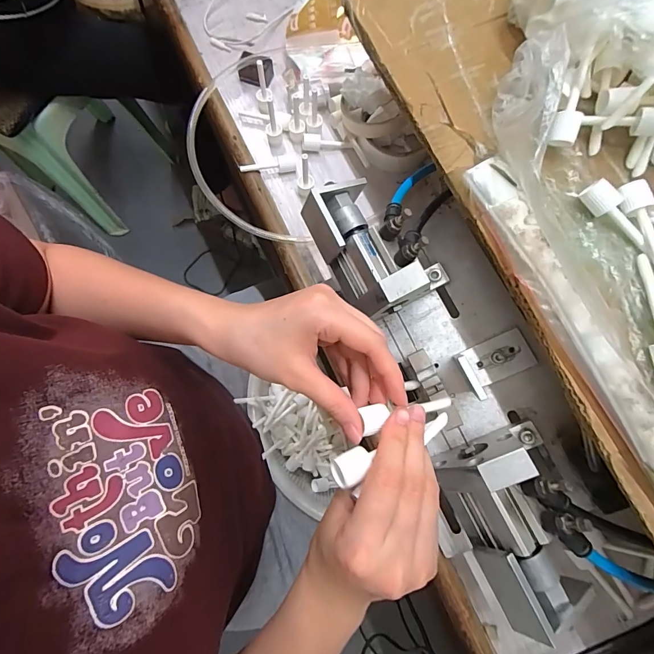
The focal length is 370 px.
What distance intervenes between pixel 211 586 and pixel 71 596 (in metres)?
0.10

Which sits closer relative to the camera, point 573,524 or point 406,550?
point 406,550

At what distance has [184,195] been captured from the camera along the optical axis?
117.3 cm

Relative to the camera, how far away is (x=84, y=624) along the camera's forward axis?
0.567 feet

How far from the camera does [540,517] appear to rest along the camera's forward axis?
0.918 feet

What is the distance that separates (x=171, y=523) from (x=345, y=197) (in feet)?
0.96

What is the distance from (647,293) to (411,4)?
0.31 metres

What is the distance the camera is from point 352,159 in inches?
17.55

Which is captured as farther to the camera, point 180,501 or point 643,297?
point 643,297

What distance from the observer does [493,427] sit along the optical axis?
338mm

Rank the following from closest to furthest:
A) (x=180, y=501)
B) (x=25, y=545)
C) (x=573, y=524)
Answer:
(x=25, y=545) < (x=180, y=501) < (x=573, y=524)

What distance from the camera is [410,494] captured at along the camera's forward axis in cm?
21.4

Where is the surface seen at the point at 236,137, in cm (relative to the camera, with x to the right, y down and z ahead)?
(-10.8, -22.7, 42.4)

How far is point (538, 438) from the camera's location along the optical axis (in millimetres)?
319

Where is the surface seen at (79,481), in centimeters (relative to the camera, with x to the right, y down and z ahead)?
(-13.3, 8.2, 19.6)

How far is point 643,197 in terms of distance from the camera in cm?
25.8

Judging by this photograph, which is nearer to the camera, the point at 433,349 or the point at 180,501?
the point at 180,501

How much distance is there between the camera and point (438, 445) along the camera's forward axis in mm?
351

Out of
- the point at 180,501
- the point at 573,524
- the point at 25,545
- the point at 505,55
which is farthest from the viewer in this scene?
the point at 505,55

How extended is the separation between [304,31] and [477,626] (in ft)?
2.12

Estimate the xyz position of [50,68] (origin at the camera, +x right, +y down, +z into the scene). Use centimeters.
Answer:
(-53.3, -49.9, 66.7)

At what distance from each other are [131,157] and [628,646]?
1524mm

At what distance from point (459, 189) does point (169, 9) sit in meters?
0.47
